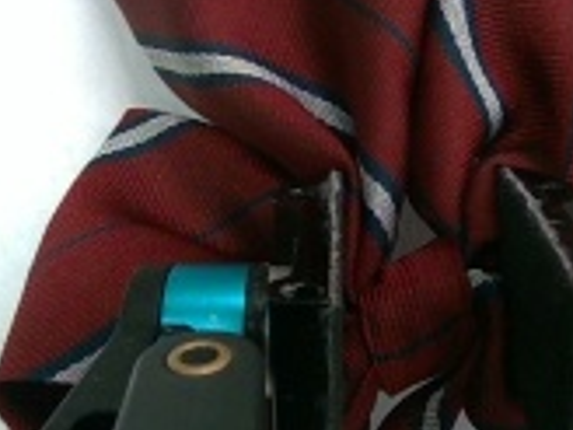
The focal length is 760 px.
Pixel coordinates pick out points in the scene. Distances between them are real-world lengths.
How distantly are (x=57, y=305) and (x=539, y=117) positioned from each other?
2.62 inches

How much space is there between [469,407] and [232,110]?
0.050 m

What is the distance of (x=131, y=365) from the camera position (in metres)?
0.075

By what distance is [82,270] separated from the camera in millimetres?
98

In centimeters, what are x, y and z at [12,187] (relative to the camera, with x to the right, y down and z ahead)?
(-4.8, -0.5, 13.7)

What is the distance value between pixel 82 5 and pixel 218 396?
10.3 centimetres

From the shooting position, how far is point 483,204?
3.97 inches

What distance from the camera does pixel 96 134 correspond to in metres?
0.138

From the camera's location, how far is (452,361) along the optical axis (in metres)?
0.102

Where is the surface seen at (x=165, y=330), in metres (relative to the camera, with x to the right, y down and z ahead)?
(-0.012, 0.012, 0.079)

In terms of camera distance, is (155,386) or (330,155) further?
(330,155)

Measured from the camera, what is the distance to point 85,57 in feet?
0.465

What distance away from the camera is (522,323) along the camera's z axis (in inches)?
3.56

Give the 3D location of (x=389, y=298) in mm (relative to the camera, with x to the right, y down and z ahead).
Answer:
(14, 11, 101)

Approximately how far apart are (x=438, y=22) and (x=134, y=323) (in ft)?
0.177

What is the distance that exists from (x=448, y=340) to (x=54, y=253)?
5.3cm

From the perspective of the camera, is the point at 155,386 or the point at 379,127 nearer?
the point at 155,386

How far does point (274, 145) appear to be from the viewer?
0.102m

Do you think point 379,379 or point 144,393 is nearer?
point 144,393

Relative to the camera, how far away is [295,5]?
9.9cm
